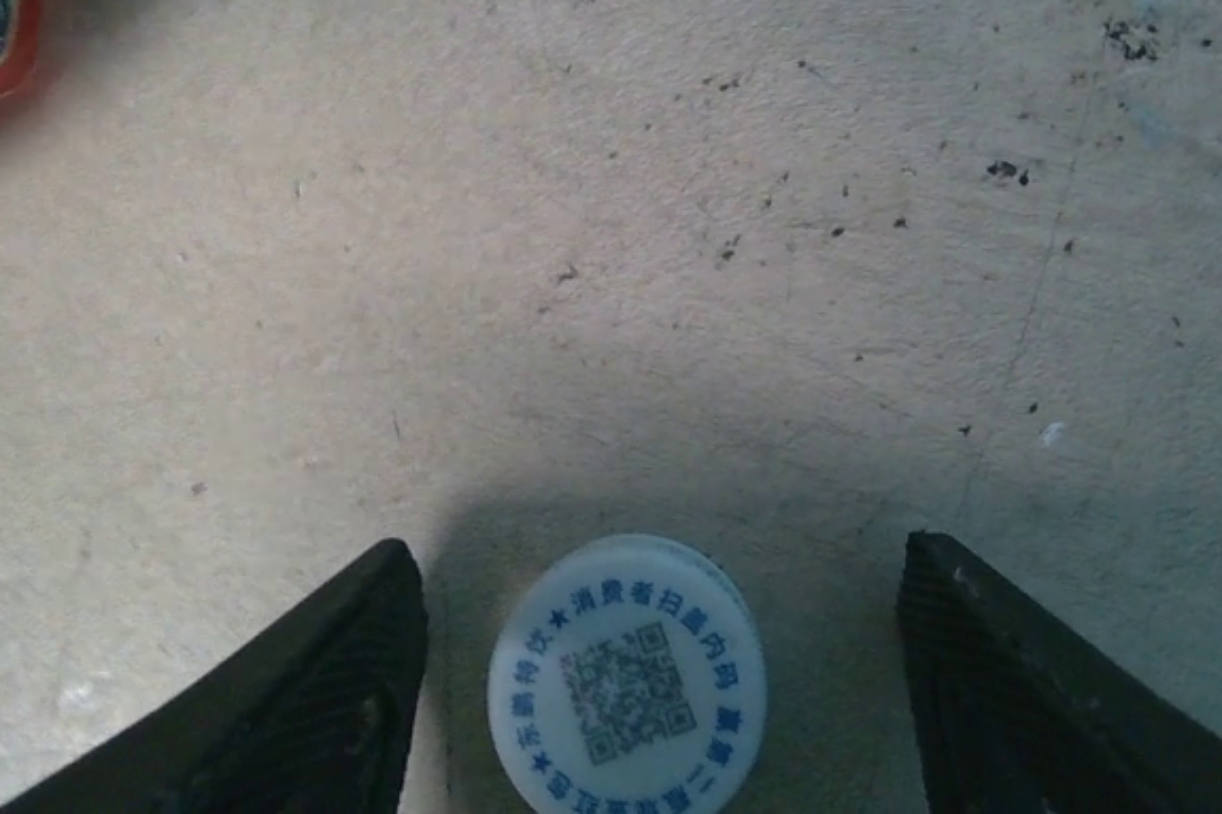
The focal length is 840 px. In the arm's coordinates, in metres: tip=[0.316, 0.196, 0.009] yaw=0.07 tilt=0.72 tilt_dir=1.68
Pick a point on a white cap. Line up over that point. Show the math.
White cap: pixel (630, 691)
Spot straight below the gripper: (663, 582)
Gap right in the picture ≈ -0.004 m
Gap up in the picture ≈ -0.011 m
Picture right, in the arm's axes = (cos(yaw), sin(yaw)) = (cos(0.07), sin(0.07)) = (0.998, 0.070)
Picture up, in the arm's axes = (-sin(yaw), cos(yaw)) = (-0.070, 0.998)
Move = gap right * picture right + gap up * picture up = -0.004 * (0.998, 0.070) + (-0.011) * (-0.070, 0.998) = (-0.003, -0.011) m
New position = tip + move = (0.316, 0.196) + (-0.003, -0.011) = (0.313, 0.185) m
Length of the move = sqrt((-0.003)^2 + (-0.011)^2) = 0.011 m
Lined up before moving (within 0.02 m)? 0.011 < 0.02, so yes
